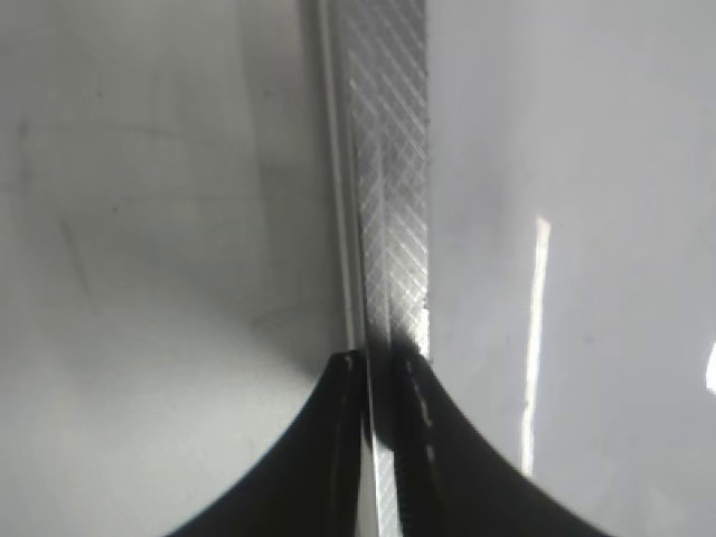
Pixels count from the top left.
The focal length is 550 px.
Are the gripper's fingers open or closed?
Closed or nearly closed
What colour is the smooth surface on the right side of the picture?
Light grey
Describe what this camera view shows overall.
The dark tips of a gripper reach in from the bottom, close to a narrow strip with a crosshatched texture that runs up the middle. To the left is a dull grey surface with faint marks, and to the right is a smooth, paler grey surface with bright reflections. The picture is somewhat blurry.
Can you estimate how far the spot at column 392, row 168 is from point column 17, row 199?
6.2 cm
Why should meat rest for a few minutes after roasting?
Resting helps the meat keep more of its juices when it is cut.
